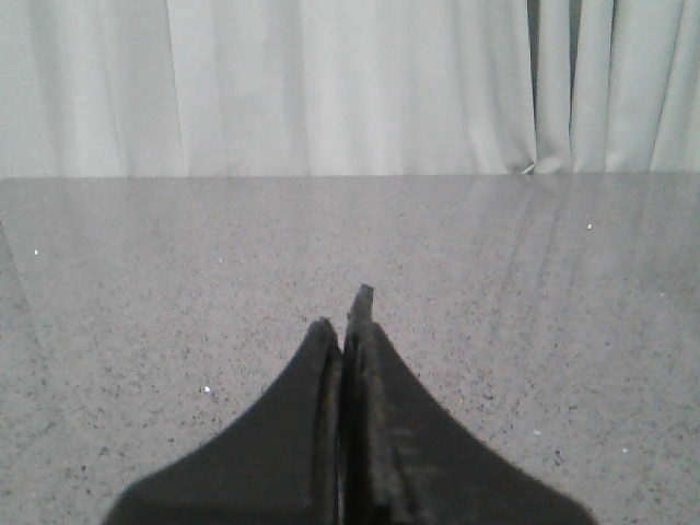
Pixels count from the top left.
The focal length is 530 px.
What distance is point (571, 315) from the camera at?

around 41.8 centimetres

Is it point (382, 334) or point (310, 408) that's farther from the camera?

point (382, 334)

Depth-wise, which is further back, point (566, 431) or point (214, 94)?

point (214, 94)

What's the z-distance of point (246, 349) from the camera?

around 37.4 centimetres

What depth does the camera see point (127, 475) at?

around 27.1 centimetres

